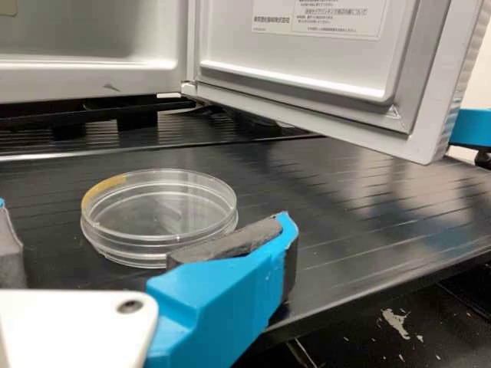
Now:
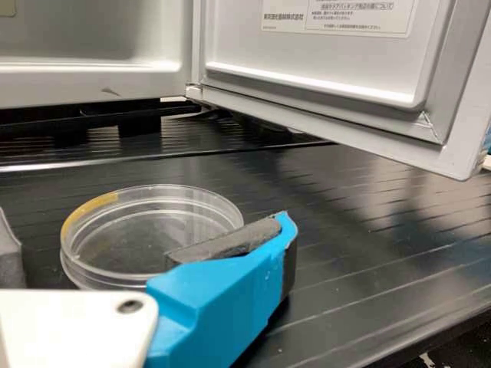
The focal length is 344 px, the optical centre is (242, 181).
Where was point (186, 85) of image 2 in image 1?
[181, 82]
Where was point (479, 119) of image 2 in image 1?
[439, 111]
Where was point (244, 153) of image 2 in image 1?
[236, 145]
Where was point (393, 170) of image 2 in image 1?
[374, 159]
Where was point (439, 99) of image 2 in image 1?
[405, 94]
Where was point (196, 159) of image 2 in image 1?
[194, 150]
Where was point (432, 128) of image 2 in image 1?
[400, 119]
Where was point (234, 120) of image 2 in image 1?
[226, 115]
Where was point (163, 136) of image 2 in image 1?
[160, 130]
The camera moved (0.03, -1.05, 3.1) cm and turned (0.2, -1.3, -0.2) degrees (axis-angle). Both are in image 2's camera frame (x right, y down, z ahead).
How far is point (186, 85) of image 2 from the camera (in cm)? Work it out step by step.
Match in image 1: (181, 82)
Lens distortion: small
Without the rotation = (181, 82) rotated by (-0.2, 1.3, 0.2) degrees = (189, 83)
Shift in x = 189 − 186 = 3 px, too small to triangulate
Depth ≈ 45.7 cm
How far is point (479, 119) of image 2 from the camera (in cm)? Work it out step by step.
Match in image 1: (439, 111)
Lens distortion: small
Without the rotation = (439, 111) rotated by (-0.2, 1.3, 0.2) degrees = (450, 112)
Shift in x = 450 − 479 = -29 px
Pixels from centre = 450 − 242 = 208 px
Depth = (focal length × move right − pixels from centre × move ahead) / shift = (344 × 0.03 − 208 × 3.1) / (-29) = (10.32 − 644.8) / (-29) = -634.48 / (-29) = 21.9 cm
